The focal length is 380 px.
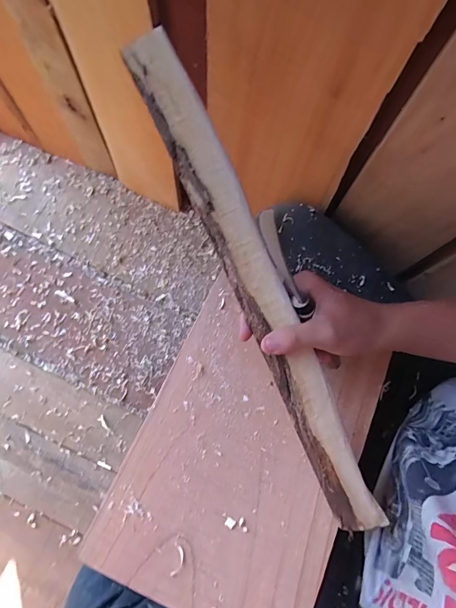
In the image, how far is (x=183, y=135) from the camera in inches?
11.89

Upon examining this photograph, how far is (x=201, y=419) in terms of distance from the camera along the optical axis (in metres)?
0.373

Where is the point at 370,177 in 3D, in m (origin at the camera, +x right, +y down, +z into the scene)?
(0.152, -0.134, 0.405)

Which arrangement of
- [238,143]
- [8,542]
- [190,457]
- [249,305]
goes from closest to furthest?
[249,305] → [190,457] → [238,143] → [8,542]

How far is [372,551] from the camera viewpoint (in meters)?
0.377

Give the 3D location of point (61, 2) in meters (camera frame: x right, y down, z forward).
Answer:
(-0.161, -0.291, 0.368)

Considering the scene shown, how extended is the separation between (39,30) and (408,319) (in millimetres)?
482

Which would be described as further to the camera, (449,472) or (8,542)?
(8,542)

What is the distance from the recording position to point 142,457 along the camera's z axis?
358mm

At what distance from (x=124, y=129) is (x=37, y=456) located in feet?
1.604

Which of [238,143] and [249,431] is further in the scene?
[238,143]

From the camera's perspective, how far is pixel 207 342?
396 mm

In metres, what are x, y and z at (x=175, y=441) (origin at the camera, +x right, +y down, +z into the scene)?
(-0.050, 0.131, 0.364)

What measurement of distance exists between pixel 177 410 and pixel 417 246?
349mm

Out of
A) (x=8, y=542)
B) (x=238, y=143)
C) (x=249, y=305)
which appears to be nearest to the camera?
(x=249, y=305)

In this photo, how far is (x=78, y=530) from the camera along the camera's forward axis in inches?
21.62

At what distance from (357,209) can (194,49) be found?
0.246 metres

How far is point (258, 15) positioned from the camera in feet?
0.987

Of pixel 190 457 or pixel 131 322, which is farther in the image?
pixel 131 322

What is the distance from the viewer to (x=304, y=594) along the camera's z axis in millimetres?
335

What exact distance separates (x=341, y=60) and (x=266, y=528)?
1.326 feet

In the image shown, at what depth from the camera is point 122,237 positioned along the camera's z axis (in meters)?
0.654

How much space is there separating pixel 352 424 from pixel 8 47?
22.89 inches
